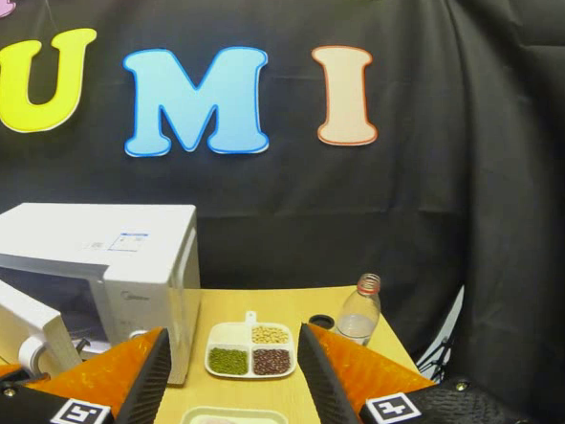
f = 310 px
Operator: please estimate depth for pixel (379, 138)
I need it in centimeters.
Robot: Approximately 74.6 centimeters
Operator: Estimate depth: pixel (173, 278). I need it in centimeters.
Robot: Approximately 34.9 centimeters
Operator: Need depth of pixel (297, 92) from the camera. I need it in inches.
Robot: Approximately 26.8 inches
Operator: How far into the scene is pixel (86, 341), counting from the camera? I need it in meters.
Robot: Approximately 0.384 meters
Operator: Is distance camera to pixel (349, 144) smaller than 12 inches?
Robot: No
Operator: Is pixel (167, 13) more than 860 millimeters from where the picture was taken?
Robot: No
